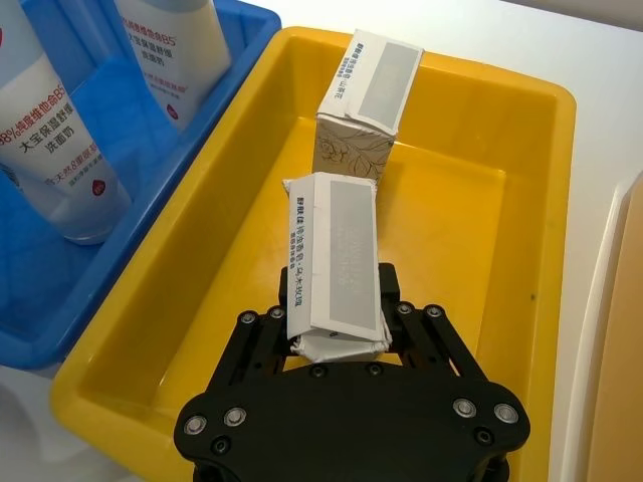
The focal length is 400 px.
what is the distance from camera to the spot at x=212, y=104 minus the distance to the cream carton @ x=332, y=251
3.0 inches.
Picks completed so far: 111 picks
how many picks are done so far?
111 picks
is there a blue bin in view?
Yes, on the left.
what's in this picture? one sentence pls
A black gripper holds a small white printed box over a yellow bin, with another box in the bin and a blue bin of white tubes to the left.
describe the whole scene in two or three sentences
Two plastic bins, one yellow and one blue, sit side by side on a white surface. The yellow one has a small white box standing near its far side, and a black gripper has a similar box between its fingers. The blue one holds white tubes with red and dark printing, and part of a tan object shows at the right edge.
